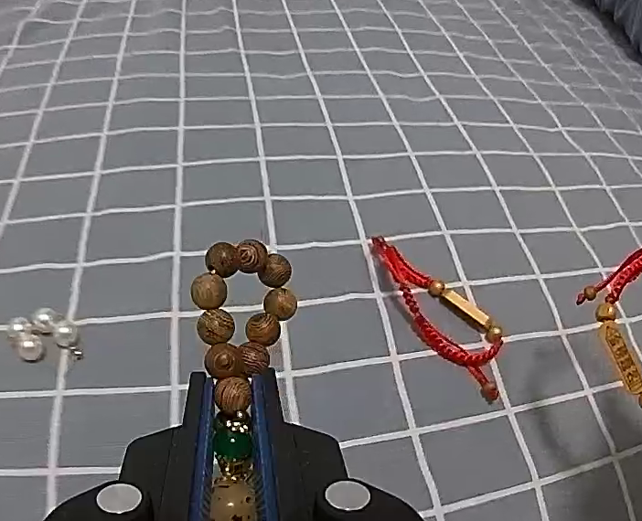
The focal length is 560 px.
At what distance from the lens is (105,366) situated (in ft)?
0.746

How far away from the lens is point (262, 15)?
0.483 meters

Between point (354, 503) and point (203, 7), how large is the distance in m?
0.499

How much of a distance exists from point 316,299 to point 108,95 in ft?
0.731

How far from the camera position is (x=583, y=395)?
254 mm

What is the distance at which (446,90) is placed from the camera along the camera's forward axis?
1.420 feet

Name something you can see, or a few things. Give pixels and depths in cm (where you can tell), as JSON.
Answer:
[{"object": "grey checked bedsheet", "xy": [143, 70], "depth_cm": 39.3}, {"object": "wooden bead bracelet", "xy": [245, 310]}]

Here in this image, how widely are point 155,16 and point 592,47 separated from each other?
476 mm

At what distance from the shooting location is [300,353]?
24.8 cm

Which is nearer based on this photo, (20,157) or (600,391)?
(600,391)

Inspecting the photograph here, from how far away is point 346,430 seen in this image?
0.744 ft

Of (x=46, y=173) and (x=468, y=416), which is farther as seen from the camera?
(x=46, y=173)

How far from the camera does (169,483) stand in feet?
0.256

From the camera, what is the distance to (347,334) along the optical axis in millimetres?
259

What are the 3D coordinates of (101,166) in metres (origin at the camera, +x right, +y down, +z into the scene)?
(-0.130, -0.057, 0.315)

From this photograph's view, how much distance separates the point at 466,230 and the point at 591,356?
102mm

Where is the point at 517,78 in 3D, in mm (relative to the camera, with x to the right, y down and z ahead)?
(181, -161, 469)

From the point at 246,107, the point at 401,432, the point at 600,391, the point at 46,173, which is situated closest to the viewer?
the point at 401,432
